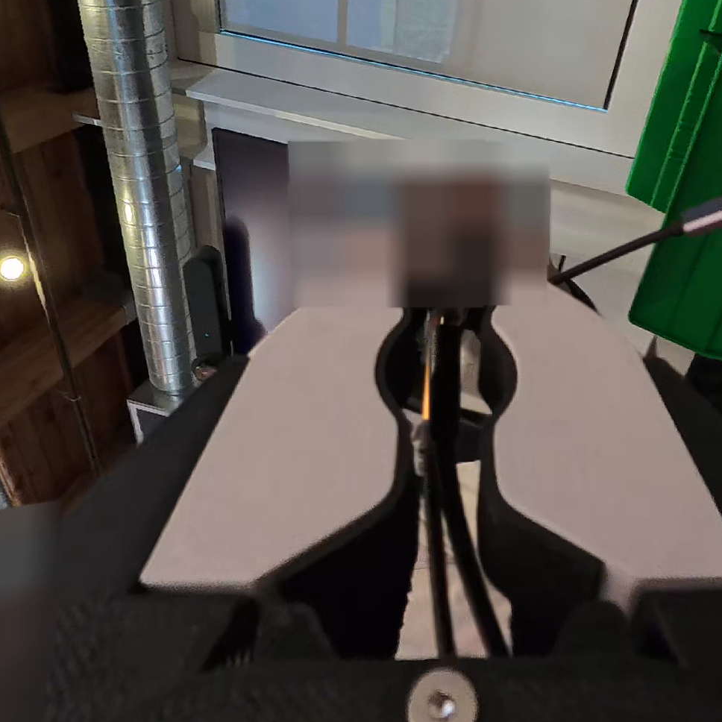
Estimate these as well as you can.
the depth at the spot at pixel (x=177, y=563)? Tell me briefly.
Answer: The distance from the camera to the spot at pixel (x=177, y=563) is 7.3 centimetres.
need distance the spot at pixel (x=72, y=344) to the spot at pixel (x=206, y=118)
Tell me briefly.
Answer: The spot at pixel (x=72, y=344) and the spot at pixel (x=206, y=118) are 145.8 centimetres apart.
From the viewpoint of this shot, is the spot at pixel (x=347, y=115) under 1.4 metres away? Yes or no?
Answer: No.
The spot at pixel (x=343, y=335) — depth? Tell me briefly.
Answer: From where the picture was taken, the spot at pixel (x=343, y=335) is about 10.2 centimetres away.
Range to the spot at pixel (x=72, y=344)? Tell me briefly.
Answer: The spot at pixel (x=72, y=344) lies at roughly 361.8 centimetres from the camera.
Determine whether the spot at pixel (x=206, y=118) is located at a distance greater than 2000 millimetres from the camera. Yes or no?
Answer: Yes.
